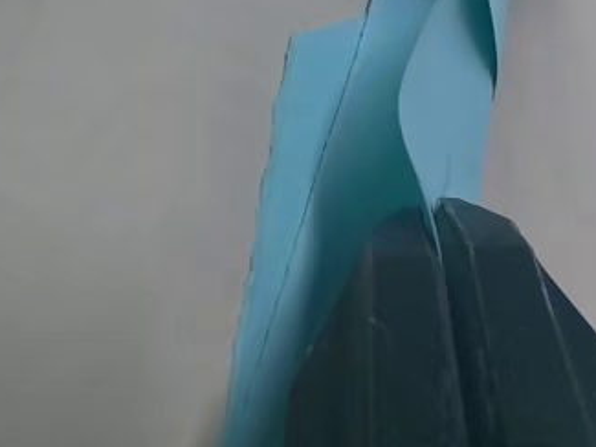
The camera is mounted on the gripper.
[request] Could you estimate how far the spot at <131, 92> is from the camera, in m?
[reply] Approximately 0.104 m.
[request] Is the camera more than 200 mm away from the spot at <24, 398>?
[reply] No
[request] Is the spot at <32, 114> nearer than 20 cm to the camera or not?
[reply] Yes
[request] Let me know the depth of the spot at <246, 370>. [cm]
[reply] I'd say 10.0 cm.
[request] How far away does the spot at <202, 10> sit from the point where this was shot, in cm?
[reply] Around 11.6 cm.
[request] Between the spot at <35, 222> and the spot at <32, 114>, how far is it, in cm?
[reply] It's about 1.4 cm.
